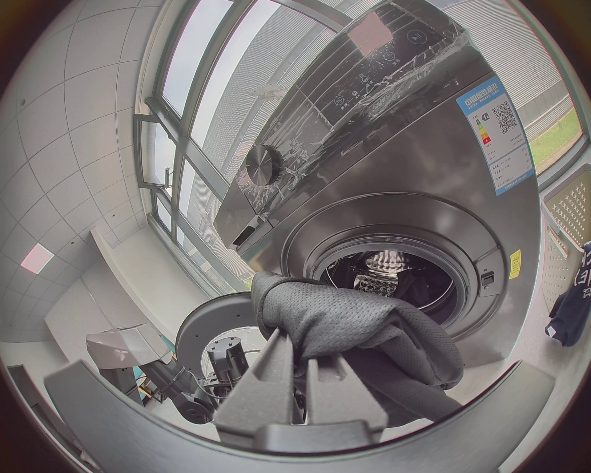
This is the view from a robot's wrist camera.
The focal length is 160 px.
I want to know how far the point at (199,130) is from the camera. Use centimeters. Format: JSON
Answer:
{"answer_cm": 122.6}
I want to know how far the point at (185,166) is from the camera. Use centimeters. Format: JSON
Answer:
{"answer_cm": 161.3}
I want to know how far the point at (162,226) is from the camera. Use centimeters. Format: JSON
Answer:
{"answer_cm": 314.0}
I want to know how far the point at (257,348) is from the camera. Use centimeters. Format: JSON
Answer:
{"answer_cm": 33.0}
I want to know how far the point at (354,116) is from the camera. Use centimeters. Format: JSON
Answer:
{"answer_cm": 12.9}
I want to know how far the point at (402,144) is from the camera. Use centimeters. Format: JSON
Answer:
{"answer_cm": 12.9}
